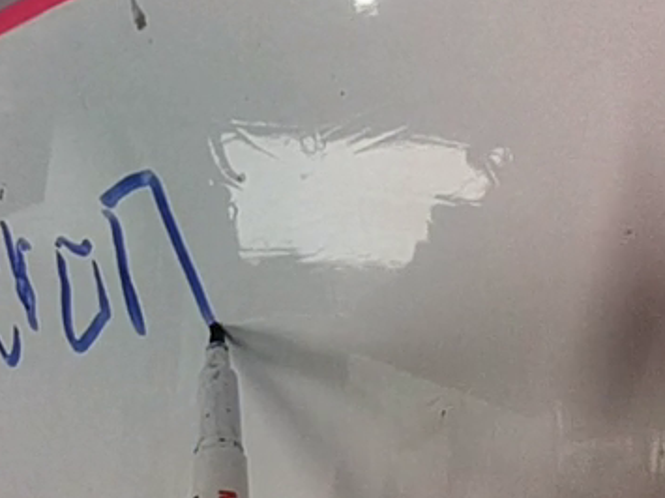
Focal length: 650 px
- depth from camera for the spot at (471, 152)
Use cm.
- Around 11.3 centimetres.
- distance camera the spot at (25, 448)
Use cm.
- It's about 17.3 centimetres away.
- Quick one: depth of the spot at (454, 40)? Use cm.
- Roughly 10.9 centimetres.
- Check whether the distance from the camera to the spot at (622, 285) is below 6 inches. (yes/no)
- yes
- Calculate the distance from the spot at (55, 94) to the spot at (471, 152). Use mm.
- About 93 millimetres apart.
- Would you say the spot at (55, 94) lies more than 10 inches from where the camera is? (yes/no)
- no
